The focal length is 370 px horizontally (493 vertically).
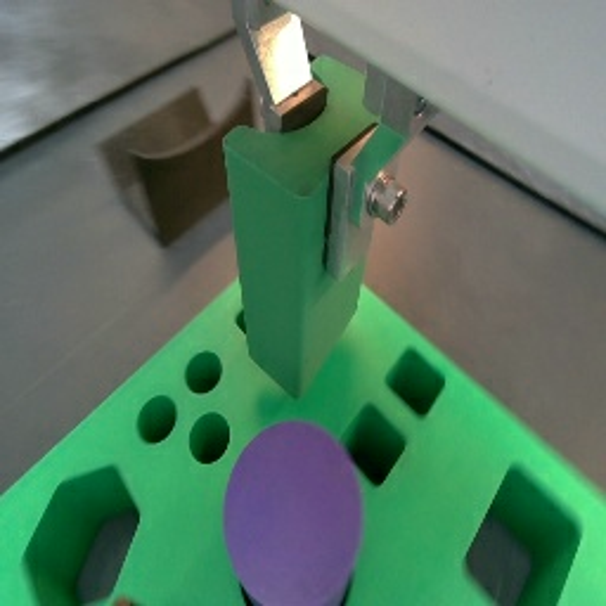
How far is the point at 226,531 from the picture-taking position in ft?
0.421

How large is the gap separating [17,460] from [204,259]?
17.4 centimetres

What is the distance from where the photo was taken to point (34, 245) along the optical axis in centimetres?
34.8

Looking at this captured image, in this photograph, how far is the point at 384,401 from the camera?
206 mm

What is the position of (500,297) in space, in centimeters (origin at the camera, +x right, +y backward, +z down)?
(16.8, -30.1, -0.5)

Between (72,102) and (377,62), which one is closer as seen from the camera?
(377,62)

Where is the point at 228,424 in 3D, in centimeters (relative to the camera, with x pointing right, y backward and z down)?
(-3.7, -20.2, 4.9)

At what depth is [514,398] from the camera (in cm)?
25.8

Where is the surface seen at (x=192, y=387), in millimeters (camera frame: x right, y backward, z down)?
(-63, -228, 38)

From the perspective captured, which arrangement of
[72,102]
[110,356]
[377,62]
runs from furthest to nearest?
[72,102] > [110,356] > [377,62]

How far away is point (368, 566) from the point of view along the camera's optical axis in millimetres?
167

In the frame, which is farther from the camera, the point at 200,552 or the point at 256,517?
the point at 200,552

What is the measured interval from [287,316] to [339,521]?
0.208 ft

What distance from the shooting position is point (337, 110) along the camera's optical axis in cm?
13.7

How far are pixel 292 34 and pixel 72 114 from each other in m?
0.433

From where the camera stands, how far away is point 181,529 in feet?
0.578

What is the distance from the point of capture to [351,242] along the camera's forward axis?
136mm

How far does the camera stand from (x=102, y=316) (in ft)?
0.996

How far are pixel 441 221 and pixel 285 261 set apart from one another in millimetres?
256

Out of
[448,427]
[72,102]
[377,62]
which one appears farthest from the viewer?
[72,102]

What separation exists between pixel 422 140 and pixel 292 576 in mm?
380

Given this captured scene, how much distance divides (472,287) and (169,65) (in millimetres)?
446

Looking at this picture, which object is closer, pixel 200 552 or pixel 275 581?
pixel 275 581
